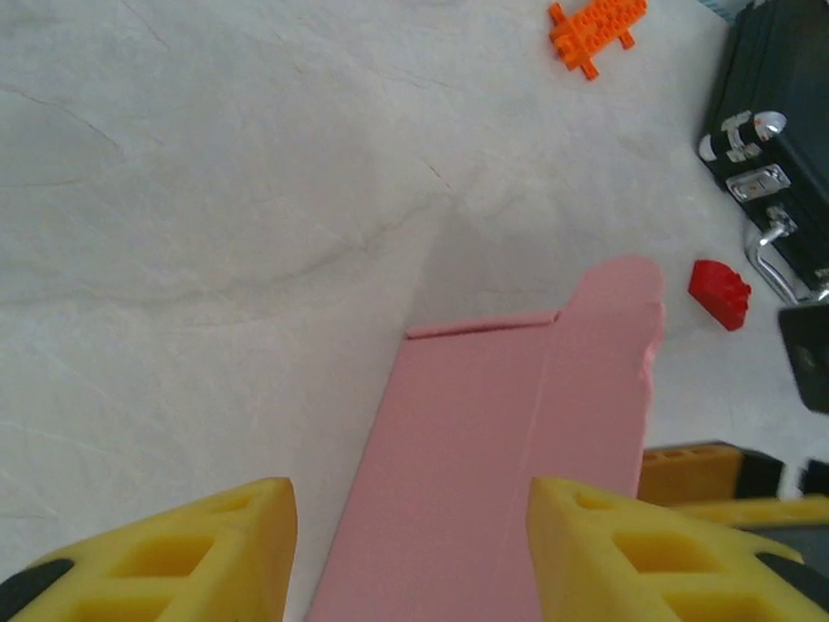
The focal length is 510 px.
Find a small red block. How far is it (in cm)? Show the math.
Position in the image: (718, 288)
Edge pixels: (694, 265), (745, 314)
Apparent span = √((745 - 694)² + (314 - 265)²) = 71 px
Real span ≈ 5.7 cm
Distance = focal length · real span / apparent span = 510 · 5.7 / 71 = 40.9 cm
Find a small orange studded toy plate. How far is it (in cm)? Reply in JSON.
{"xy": [579, 38], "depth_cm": 35.3}
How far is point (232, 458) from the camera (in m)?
0.219
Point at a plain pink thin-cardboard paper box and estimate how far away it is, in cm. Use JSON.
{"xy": [494, 404], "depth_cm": 19.1}
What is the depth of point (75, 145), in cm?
20.5
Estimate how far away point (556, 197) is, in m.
0.345
